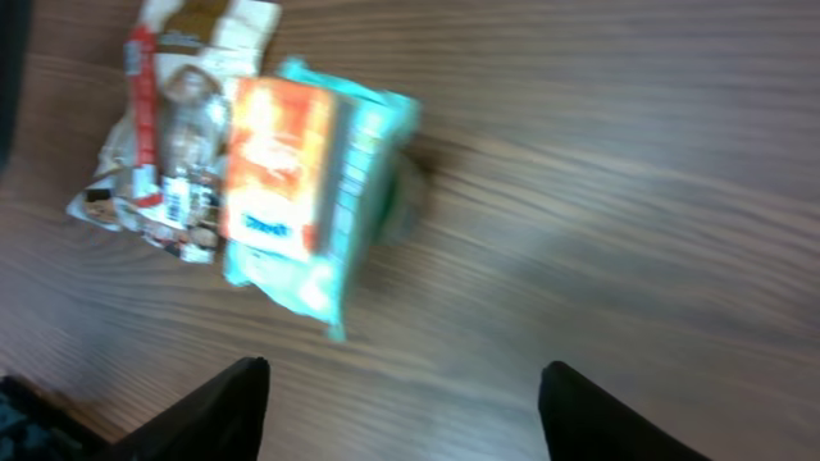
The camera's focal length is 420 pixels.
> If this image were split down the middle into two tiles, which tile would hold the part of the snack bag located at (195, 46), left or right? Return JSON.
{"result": "left"}
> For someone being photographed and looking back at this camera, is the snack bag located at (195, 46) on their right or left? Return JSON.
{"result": "right"}
